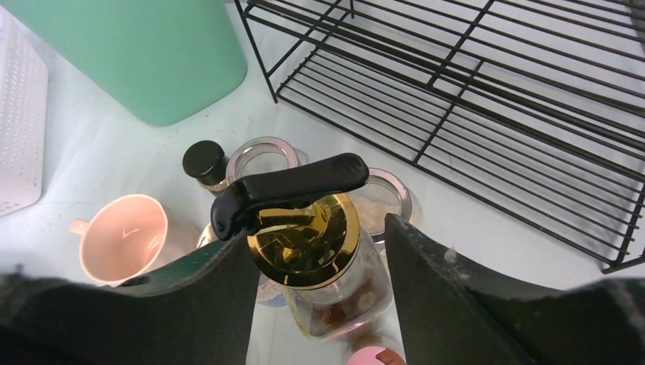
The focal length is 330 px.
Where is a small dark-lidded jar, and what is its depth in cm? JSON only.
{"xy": [204, 161], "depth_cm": 30.8}
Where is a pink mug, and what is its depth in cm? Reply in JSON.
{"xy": [122, 236], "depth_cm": 34.0}
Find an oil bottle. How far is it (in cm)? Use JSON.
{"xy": [304, 243], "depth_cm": 11.7}
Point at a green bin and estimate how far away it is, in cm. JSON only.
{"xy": [138, 53], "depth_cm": 35.3}
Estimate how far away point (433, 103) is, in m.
0.423
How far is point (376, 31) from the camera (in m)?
0.491
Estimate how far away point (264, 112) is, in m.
0.457
